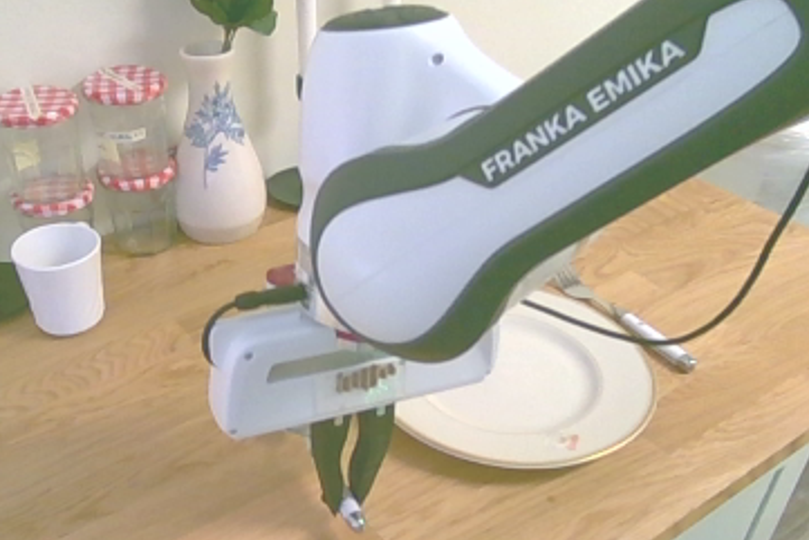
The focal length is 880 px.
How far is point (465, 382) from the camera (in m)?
0.608
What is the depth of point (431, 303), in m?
0.369
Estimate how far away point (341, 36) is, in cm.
45.1
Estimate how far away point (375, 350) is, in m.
0.568
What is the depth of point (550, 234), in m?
0.337
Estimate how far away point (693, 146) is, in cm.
30.0
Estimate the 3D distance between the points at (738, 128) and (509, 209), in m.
0.083
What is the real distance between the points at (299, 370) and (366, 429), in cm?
8.3
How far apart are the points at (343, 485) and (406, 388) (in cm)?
8.9
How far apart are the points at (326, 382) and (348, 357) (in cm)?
2.1
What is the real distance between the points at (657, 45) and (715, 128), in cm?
3.4
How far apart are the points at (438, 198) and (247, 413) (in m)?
0.240
